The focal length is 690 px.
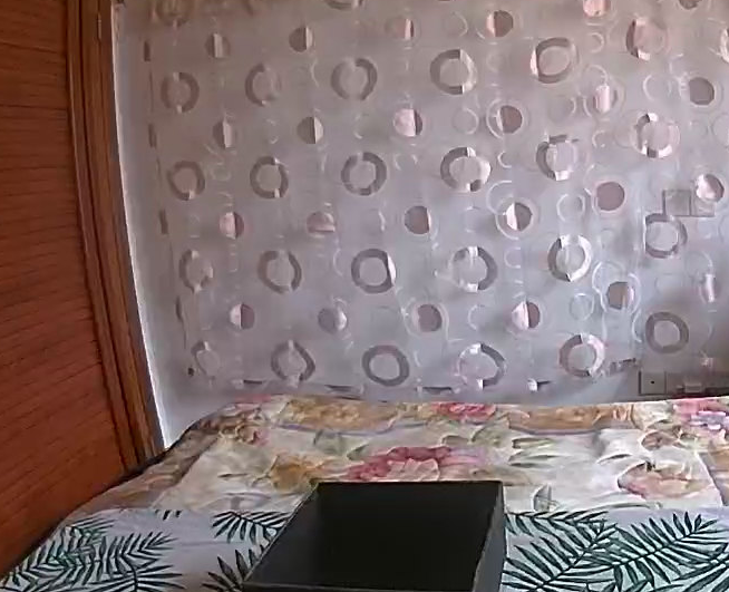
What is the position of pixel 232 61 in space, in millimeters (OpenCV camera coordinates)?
(-480, -840, 2319)

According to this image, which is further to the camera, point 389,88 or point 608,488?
point 389,88

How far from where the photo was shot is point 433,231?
2243 mm

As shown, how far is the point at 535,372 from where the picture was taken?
223.0cm

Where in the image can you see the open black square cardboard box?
(385, 576)

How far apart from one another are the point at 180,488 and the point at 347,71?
152.6 centimetres

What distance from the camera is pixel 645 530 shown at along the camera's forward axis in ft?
1.41

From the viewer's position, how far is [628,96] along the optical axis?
6.636 feet

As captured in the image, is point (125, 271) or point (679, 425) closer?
point (679, 425)

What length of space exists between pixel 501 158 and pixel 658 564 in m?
1.89

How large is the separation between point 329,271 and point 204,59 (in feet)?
2.98

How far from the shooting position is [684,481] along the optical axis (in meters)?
1.08

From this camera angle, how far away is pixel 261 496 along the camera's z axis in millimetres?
1219

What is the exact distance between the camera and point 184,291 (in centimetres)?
248.5

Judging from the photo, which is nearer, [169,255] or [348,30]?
[348,30]

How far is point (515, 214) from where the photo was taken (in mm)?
2173

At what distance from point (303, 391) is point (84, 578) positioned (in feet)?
6.45

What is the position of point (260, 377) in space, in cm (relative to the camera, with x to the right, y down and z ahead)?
(-37.9, 28.6, 246.5)
